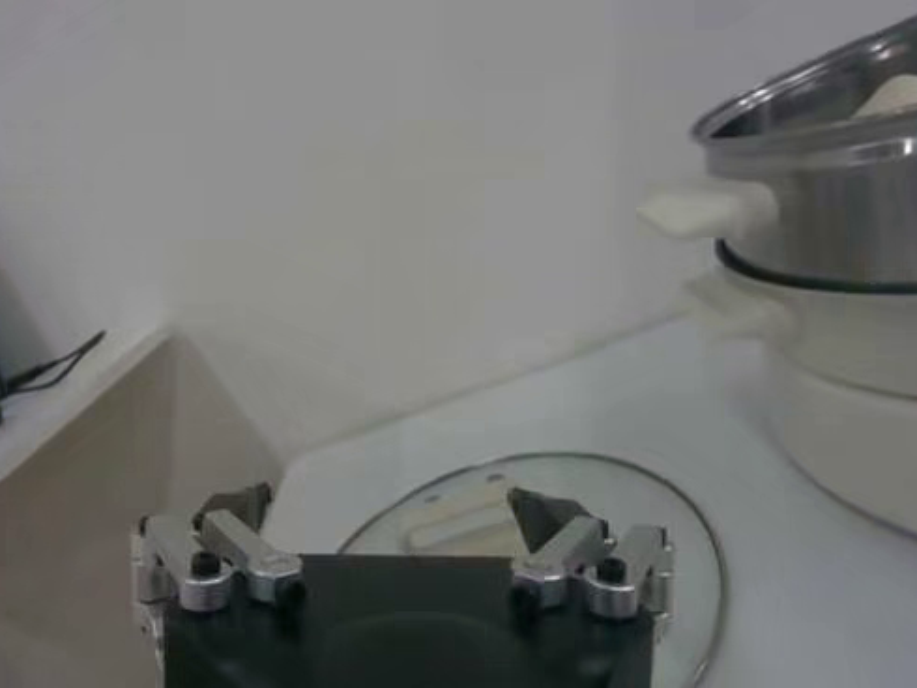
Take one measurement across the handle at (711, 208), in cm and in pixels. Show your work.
Actual size: about 6.9 cm
Edge pixels: (639, 211), (777, 206)
Size in the image = sqrt((777 - 639)^2 + (211 - 206)^2) = 138 px
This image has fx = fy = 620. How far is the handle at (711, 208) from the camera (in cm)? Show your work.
Distance from the camera = focal length * actual size / size in the image = 620 * 6.9 / 138 = 31.0 cm
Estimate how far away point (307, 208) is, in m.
0.636
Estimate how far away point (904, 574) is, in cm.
29.9
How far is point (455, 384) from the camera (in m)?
0.683
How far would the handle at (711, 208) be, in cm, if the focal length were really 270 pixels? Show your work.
Distance from the camera = focal length * actual size / size in the image = 270 * 6.9 / 138 = 13.5 cm
